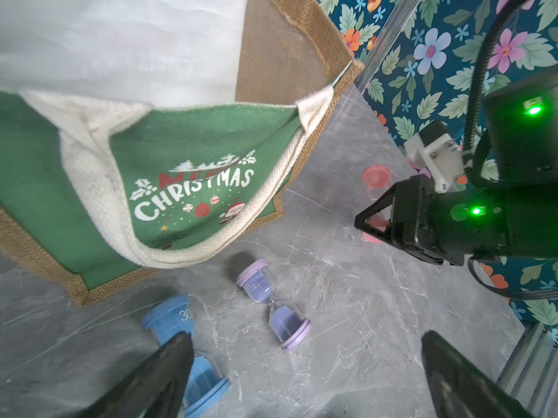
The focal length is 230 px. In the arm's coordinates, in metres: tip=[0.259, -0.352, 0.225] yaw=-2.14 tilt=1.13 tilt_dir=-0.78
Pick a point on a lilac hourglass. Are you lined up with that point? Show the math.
Lilac hourglass: at (273, 304)
Where the gripper would land, going straight down: (231, 371)
Gap right in the picture ≈ 0.039 m
Gap up in the picture ≈ 0.069 m
Picture right, in the arm's axes = (cos(yaw), sin(yaw)) = (cos(-2.14), sin(-2.14)) = (-0.539, -0.842)
Picture up, in the arm's axes = (-sin(yaw), cos(yaw)) = (0.842, -0.539)
Move = gap right × picture right + gap up × picture up = 0.039 × (-0.539, -0.842) + 0.069 × (0.842, -0.539) = (0.037, -0.070) m
Target = tip + move = (0.259, -0.352) + (0.037, -0.070) = (0.296, -0.422) m
Length of the move = √(0.037² + (-0.070)²) = 0.079 m
Lined up (within 0.02 m)? 0.079 ≥ 0.02, so no
